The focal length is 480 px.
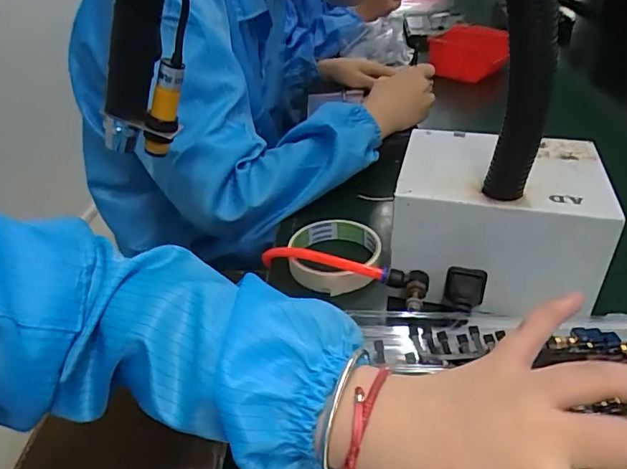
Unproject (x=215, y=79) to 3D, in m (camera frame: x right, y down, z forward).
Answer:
(-0.100, -0.159, 0.497)

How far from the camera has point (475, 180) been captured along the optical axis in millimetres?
357

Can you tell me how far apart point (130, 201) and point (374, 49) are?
0.503 meters

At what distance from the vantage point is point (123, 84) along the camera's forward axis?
348mm

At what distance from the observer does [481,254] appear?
0.359 m

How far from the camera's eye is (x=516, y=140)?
0.309 meters

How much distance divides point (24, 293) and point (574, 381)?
25.7cm

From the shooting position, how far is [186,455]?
86.9 centimetres

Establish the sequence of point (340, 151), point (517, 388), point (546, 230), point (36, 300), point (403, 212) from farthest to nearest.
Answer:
point (340, 151)
point (403, 212)
point (546, 230)
point (36, 300)
point (517, 388)

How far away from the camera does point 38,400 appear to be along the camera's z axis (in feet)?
0.871

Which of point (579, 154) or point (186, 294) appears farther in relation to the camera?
point (579, 154)

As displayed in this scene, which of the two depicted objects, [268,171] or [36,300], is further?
[268,171]

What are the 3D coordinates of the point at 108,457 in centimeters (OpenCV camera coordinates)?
(-35.7, 38.8, 86.2)

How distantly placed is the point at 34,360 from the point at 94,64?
1.432 feet

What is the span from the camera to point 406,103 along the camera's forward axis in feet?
1.902

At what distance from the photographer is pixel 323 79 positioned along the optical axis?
0.793 m

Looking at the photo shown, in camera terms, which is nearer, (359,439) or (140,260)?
(359,439)

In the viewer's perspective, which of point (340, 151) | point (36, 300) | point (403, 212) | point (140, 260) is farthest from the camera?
point (340, 151)

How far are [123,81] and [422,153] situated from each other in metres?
0.238

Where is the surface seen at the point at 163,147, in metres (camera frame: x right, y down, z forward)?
(-0.107, -0.062, 0.346)

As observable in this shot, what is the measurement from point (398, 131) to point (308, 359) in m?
0.425

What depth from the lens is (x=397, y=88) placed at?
57.8 centimetres

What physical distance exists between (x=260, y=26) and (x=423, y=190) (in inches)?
14.95
